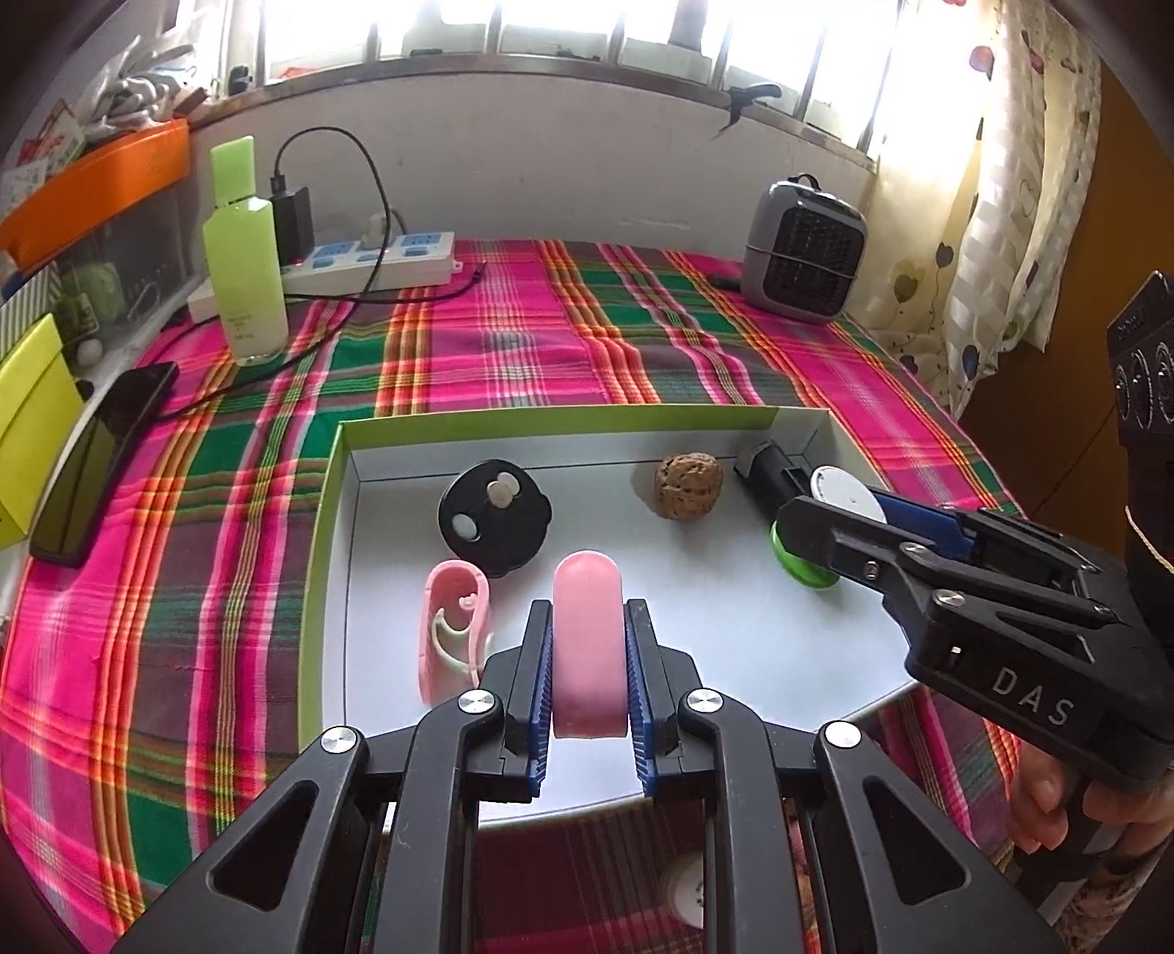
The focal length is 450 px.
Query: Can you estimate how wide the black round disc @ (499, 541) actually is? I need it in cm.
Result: 4.0
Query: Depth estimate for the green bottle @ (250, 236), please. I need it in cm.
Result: 17.8
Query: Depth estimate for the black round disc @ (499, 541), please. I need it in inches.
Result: 6.2
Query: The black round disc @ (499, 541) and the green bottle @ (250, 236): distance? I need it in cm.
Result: 24.1
